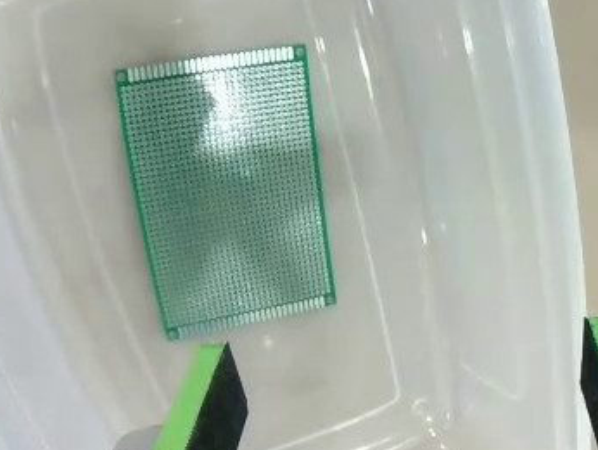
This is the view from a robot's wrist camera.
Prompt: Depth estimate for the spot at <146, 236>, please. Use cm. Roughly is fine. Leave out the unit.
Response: 27

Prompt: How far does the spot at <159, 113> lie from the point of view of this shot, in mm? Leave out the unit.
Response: 259

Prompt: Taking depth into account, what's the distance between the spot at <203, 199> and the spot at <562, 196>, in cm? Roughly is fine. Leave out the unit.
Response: 15

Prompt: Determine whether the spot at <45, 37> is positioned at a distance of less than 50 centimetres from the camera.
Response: yes

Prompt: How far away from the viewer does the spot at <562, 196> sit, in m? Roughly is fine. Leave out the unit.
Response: 0.19

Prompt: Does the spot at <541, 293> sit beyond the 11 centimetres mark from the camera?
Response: yes

